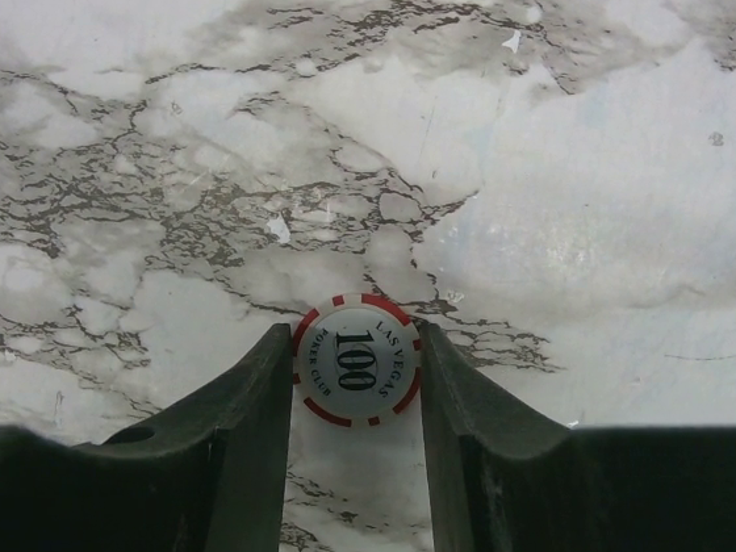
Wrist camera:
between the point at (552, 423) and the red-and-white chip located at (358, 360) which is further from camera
the red-and-white chip located at (358, 360)
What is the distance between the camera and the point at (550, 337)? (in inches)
about 6.0 in
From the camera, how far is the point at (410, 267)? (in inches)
about 6.0 in
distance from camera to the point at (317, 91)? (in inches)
about 5.8 in
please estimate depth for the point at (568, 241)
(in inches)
about 5.9 in
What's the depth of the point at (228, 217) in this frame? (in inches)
about 6.0 in
